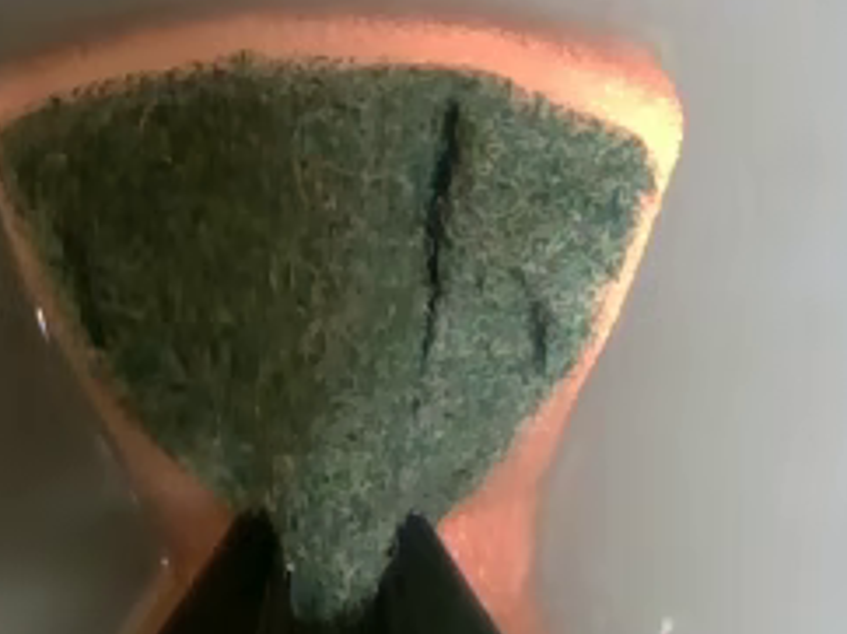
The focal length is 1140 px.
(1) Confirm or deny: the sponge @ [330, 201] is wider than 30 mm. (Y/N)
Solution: Y
